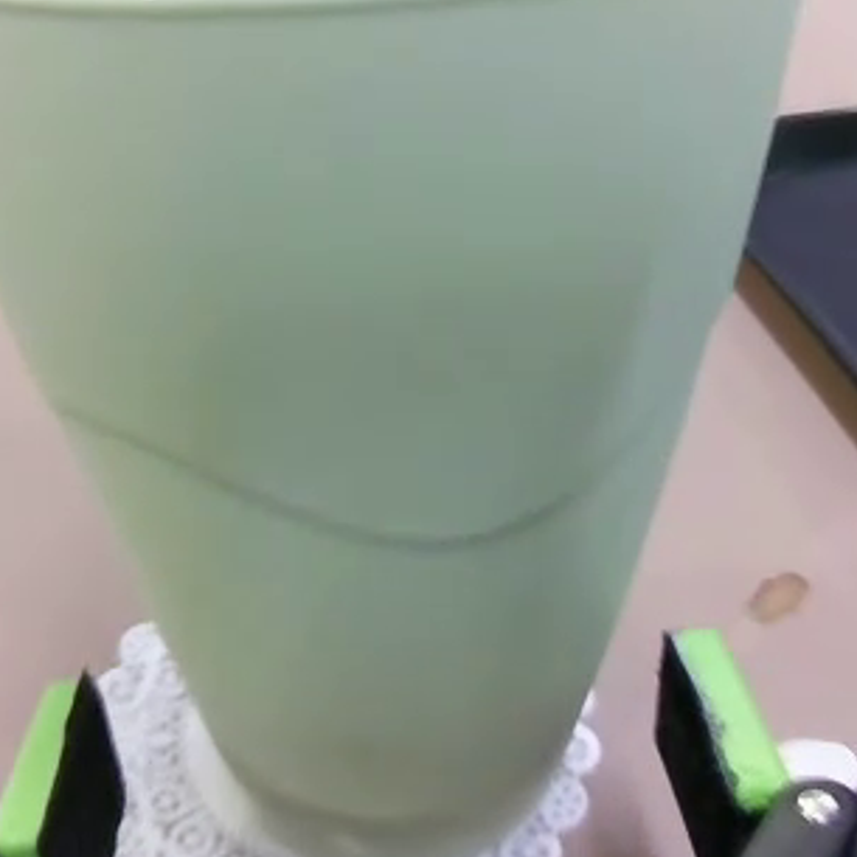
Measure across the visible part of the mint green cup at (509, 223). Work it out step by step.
Real span ≈ 6.9 cm
Opposite edges: (58, 408), (774, 116)
Span in pixels = sqrt((774 - 58)^2 + (408 - 116)^2) = 773 px
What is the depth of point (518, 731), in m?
0.129
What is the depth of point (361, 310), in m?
0.072
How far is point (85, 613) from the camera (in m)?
0.209
